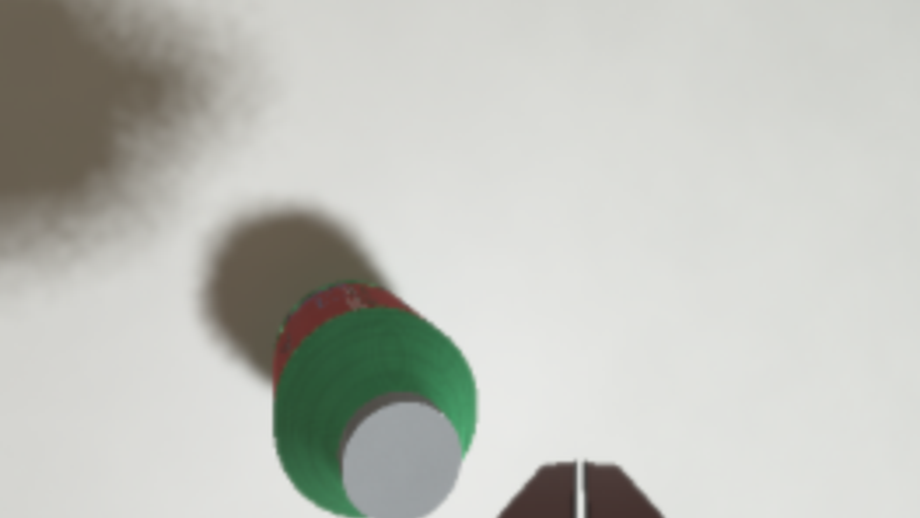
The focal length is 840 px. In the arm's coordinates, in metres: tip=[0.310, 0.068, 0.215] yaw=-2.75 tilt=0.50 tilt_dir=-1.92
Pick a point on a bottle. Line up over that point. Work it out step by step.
Bottle: at (393, 432)
Going straight down, the gripper lands at: (418, 328)
Offset right in the image: about -0.014 m
Offset up in the image: about -0.018 m
Image right, in the arm's axes = (cos(yaw), sin(yaw)) = (cos(-2.75), sin(-2.75)) = (-0.924, -0.382)
Image up, in the arm's axes = (-sin(yaw), cos(yaw)) = (0.382, -0.924)
Move = offset right * image right + offset up * image up = -0.014 * (-0.924, -0.382) + (-0.018) * (0.382, -0.924) = (0.006, 0.022) m
Target = tip + move = (0.310, 0.068) + (0.006, 0.022) = (0.316, 0.090) m
Distance to move = sqrt(0.006^2 + 0.022^2) = 0.023 m
Lined up before the move (within 0.02 m)? 0.023 >= 0.02, so no
